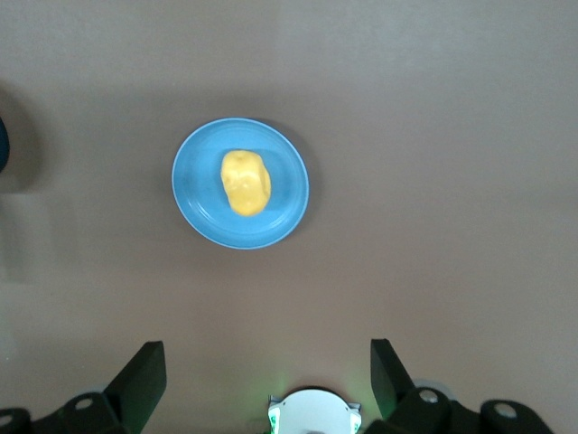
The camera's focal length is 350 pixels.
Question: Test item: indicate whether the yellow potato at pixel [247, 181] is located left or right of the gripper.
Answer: Confirmed: left.

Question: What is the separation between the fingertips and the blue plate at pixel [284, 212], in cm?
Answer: I'd put it at 36.8 centimetres.

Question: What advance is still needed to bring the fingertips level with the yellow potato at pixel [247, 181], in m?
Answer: The yellow potato at pixel [247, 181] is 0.312 metres ahead.

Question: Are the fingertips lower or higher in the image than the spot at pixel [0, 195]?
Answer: In the image, the fingertips appear lower than the spot at pixel [0, 195].

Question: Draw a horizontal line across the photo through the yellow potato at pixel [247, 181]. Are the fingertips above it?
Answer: No.

